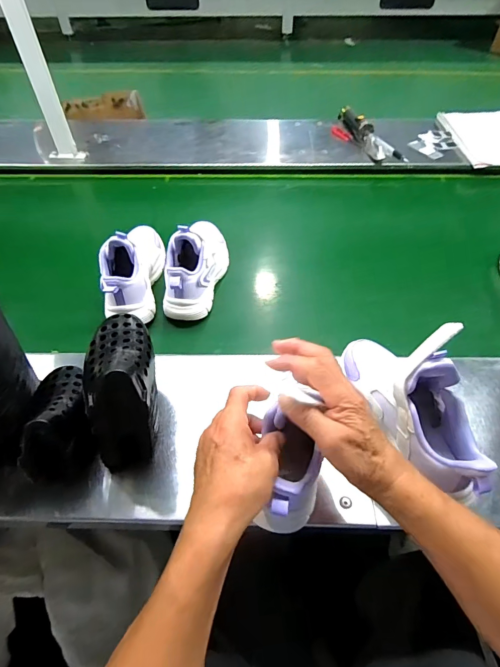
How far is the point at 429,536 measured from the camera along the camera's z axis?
296mm

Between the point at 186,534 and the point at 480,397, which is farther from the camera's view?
the point at 480,397

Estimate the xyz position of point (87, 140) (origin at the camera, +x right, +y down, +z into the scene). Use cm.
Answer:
(-42.3, -49.8, 100.2)

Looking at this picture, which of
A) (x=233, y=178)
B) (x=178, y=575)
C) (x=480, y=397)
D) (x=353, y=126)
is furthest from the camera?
(x=353, y=126)

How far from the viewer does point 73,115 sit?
1749 mm

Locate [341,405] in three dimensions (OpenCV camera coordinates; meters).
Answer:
(0.081, 0.065, 0.328)

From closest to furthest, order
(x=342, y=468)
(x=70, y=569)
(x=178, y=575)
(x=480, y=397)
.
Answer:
(x=178, y=575) → (x=342, y=468) → (x=480, y=397) → (x=70, y=569)

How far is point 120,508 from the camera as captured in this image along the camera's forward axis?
1.516 feet

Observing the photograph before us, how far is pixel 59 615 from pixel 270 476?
23.56 inches

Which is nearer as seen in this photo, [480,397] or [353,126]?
[480,397]

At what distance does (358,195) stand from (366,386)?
0.597 m

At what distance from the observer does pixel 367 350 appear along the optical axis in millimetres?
493

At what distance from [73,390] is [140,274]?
0.231 m

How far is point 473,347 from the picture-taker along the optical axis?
63.0cm

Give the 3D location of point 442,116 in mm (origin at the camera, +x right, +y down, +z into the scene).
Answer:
(513, -573, 1040)

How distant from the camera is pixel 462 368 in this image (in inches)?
21.50

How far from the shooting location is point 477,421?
1.598 ft

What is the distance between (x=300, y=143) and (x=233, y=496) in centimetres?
94.9

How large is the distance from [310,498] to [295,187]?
0.731 metres

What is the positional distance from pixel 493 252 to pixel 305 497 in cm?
65.0

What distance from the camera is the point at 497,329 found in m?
0.648

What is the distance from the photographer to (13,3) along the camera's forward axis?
0.730 metres

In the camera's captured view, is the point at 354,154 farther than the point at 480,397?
Yes
